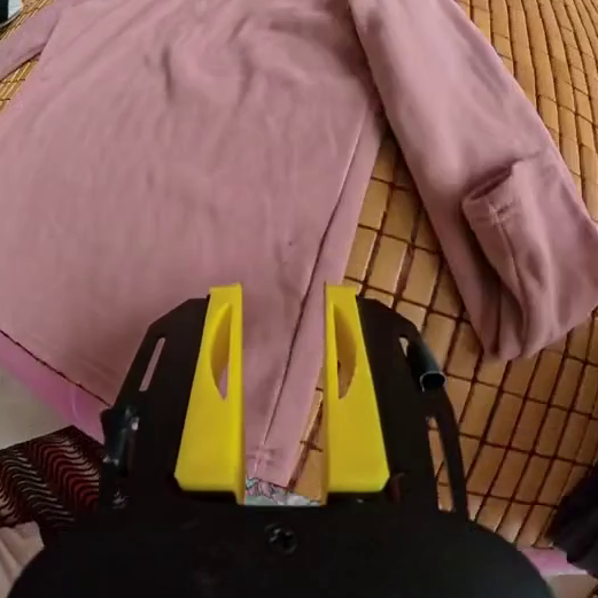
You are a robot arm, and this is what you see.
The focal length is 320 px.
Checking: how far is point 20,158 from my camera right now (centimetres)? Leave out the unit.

25.9

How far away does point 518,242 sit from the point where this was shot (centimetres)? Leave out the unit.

18.5

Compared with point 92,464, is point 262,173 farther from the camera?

no

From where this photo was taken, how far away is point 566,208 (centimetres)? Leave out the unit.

18.9

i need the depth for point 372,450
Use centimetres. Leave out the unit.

6.6

